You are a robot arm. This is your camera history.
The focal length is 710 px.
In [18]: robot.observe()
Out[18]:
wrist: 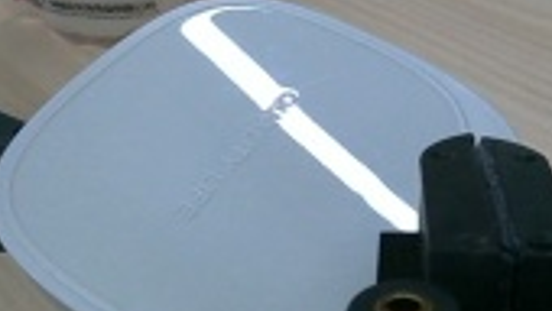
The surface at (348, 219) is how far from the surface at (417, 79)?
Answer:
~39mm
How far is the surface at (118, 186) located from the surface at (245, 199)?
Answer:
approx 20mm
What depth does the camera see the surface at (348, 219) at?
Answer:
Maybe 110mm.
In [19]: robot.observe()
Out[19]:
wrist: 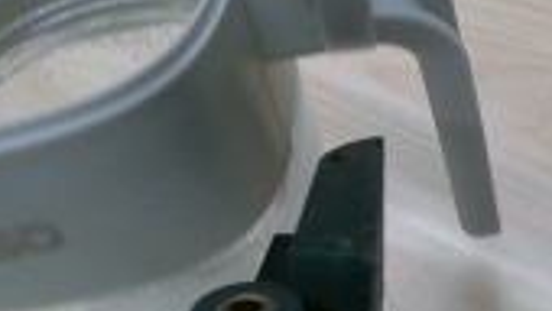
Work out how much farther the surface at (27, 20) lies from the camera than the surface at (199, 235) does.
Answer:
Estimated 38mm.
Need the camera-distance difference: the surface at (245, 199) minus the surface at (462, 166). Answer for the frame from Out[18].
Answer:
My estimate is 20mm.
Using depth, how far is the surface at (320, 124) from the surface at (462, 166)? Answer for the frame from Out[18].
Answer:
About 38mm.
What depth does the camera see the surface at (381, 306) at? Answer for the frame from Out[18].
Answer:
Looks like 70mm.
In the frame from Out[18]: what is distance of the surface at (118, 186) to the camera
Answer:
Around 118mm.
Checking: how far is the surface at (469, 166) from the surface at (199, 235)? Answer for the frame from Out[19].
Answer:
Around 59mm.
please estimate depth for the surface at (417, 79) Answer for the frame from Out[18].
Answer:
The camera is 135mm from the surface at (417, 79).
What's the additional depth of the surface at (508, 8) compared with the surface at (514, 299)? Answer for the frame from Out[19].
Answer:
Estimated 69mm.
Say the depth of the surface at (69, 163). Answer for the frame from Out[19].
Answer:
About 96mm from the camera.
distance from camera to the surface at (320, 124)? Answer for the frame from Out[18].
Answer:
Close to 128mm.
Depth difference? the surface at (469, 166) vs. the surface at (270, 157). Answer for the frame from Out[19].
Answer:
I'd say 36mm.
